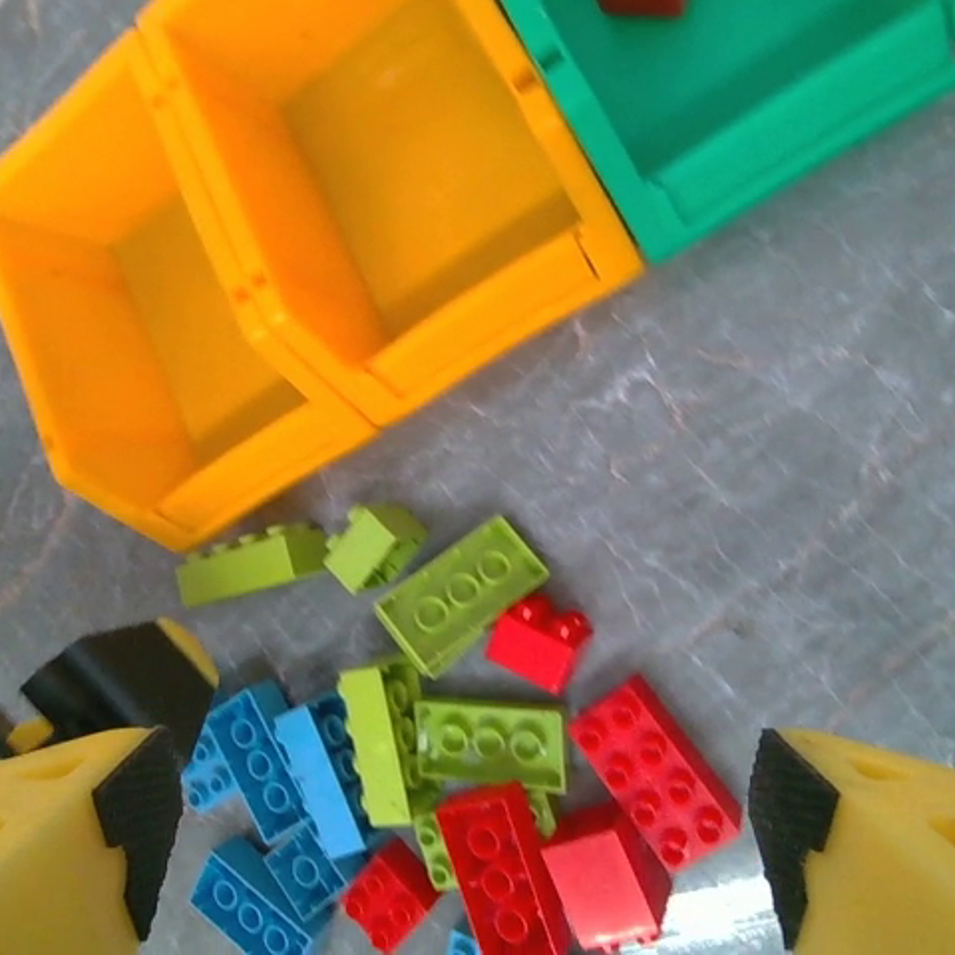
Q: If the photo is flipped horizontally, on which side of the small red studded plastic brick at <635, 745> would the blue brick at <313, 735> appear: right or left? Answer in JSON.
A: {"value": "right"}
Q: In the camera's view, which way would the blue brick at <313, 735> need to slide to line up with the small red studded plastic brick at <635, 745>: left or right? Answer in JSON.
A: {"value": "right"}
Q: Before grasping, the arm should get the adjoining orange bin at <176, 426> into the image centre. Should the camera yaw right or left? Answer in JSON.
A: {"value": "left"}
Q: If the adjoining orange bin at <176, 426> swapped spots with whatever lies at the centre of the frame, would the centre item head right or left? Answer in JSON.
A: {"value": "left"}
